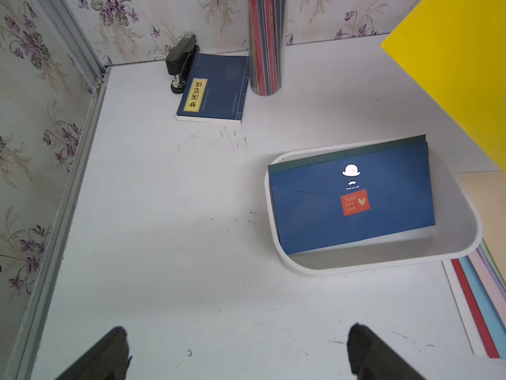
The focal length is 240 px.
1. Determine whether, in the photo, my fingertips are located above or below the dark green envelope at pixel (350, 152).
below
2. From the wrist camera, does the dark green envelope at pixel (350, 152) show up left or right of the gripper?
right
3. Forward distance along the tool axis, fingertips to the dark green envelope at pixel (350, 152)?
about 236 mm
